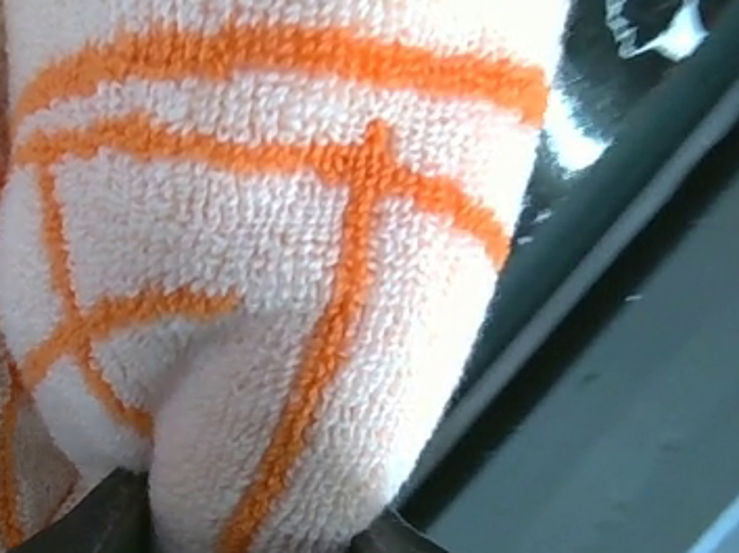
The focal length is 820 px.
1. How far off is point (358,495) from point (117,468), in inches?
Straight line: 1.5 inches.
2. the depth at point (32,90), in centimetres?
The depth is 11.0 centimetres.
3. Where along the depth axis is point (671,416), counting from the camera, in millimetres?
Somewhere near 261 millimetres.
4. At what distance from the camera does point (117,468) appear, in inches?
It's about 4.6 inches away.
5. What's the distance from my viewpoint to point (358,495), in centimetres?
Roughly 10.6 centimetres.
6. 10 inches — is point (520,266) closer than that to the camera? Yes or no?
yes
